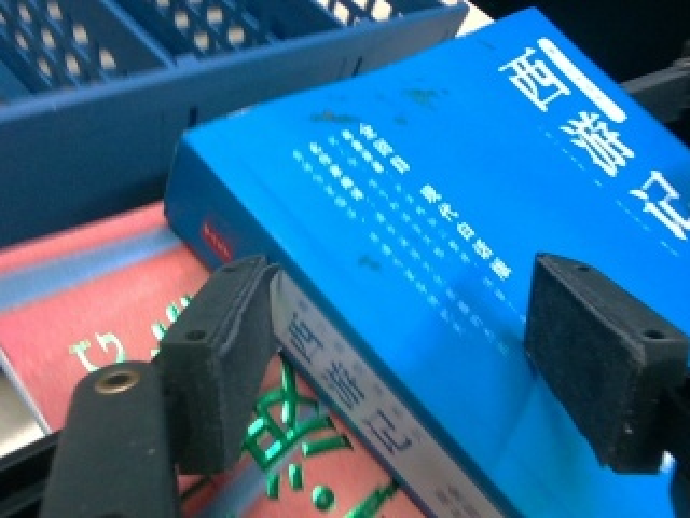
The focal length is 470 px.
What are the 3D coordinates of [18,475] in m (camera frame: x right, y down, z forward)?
(-0.043, 0.028, 0.061)

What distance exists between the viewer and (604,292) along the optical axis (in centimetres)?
7.6

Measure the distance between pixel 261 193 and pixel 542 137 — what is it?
0.337 feet

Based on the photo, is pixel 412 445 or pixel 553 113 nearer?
pixel 412 445

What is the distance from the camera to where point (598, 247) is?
136 millimetres

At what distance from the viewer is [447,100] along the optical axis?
152 millimetres

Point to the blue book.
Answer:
[499,216]

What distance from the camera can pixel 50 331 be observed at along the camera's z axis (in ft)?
0.35

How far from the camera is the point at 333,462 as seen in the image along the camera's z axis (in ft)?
0.36

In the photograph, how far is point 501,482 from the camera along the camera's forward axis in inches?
3.68

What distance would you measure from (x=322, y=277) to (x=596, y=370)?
5.7 centimetres

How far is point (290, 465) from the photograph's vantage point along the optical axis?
0.11 m

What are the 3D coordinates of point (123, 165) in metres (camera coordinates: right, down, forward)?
(-0.068, -0.029, 0.145)

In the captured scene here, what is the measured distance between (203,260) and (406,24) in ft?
0.46

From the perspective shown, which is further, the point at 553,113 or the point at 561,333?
the point at 553,113

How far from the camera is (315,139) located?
125 millimetres

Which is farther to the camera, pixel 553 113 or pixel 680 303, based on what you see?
pixel 553 113

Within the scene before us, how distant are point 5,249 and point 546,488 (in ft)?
0.51
